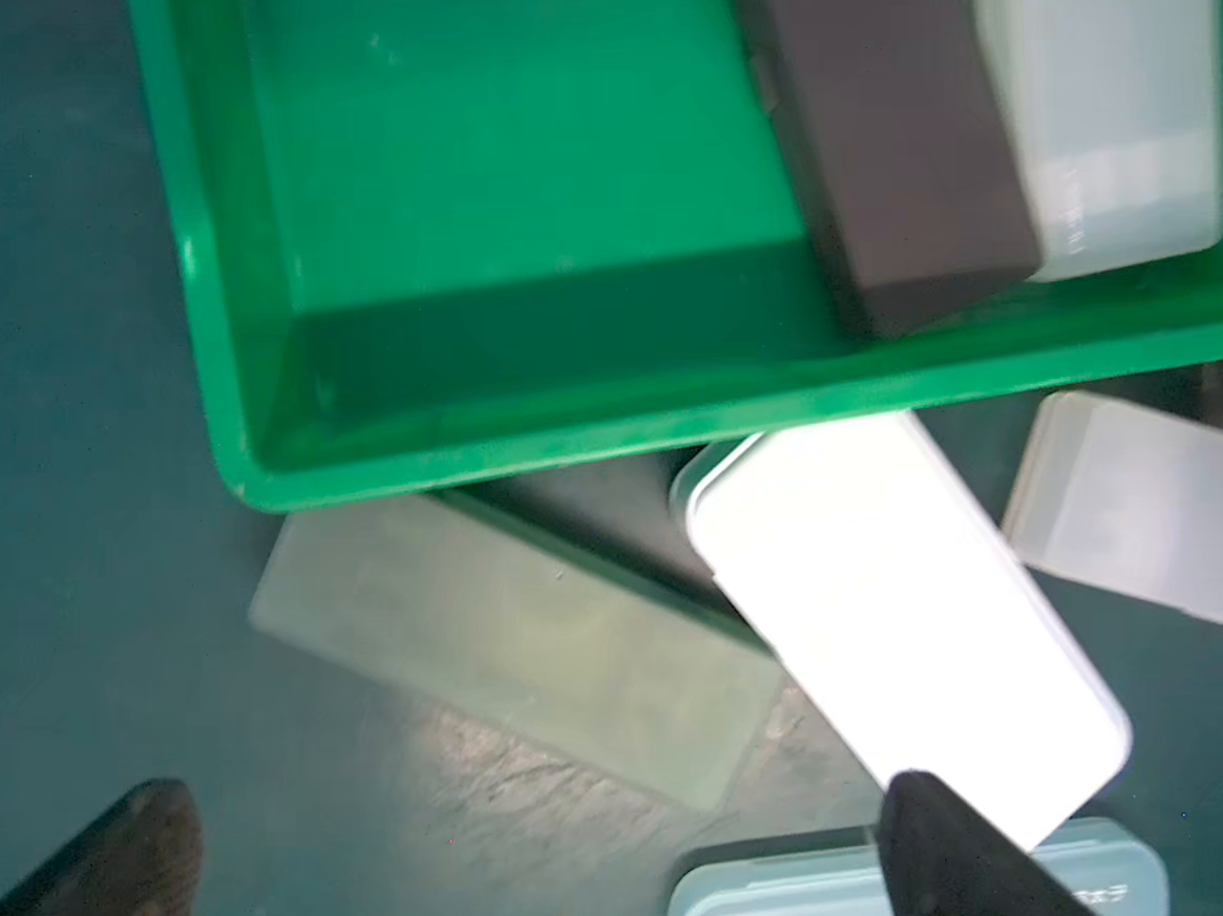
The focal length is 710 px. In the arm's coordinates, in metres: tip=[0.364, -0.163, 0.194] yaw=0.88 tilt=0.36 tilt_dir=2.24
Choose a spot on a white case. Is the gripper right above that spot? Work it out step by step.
White case: at (860, 558)
Spot straight below the gripper: (509, 447)
Gap right in the picture ≈ 0.129 m
Gap up in the picture ≈ -0.036 m
Picture right, in the arm's axes = (cos(yaw), sin(yaw)) = (cos(0.88), sin(0.88)) = (0.637, 0.771)
Picture up, in the arm's axes = (-sin(yaw), cos(yaw)) = (-0.771, 0.637)
Move = gap right × picture right + gap up × picture up = 0.129 × (0.637, 0.771) + (-0.036) × (-0.771, 0.637) = (0.110, 0.077) m
Target = tip + move = (0.364, -0.163) + (0.110, 0.077) = (0.474, -0.086) m
Distance to move = √(0.110² + 0.077²) = 0.134 m
Lined up (within 0.02 m)? 0.134 ≥ 0.02, so no
